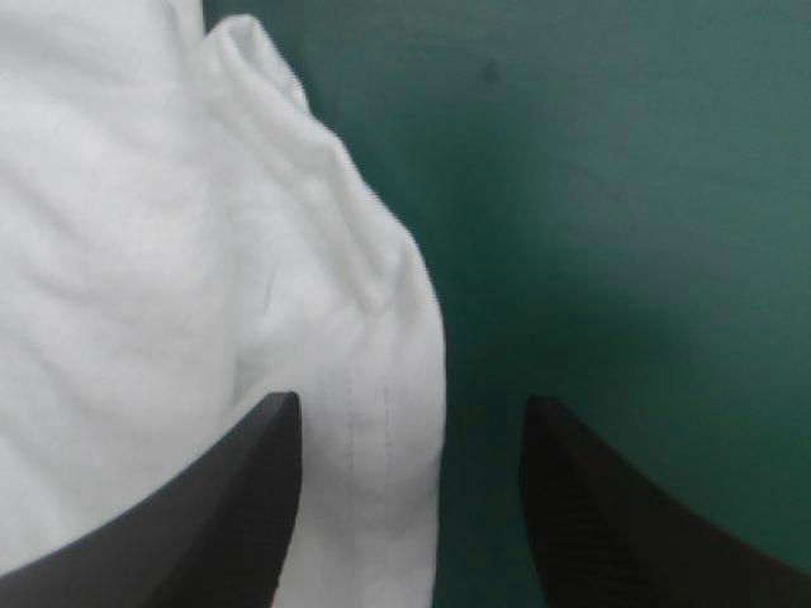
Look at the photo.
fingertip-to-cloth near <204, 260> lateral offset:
4 centimetres left.
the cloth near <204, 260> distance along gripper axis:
2 centimetres.
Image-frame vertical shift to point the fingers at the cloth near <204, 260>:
Up.
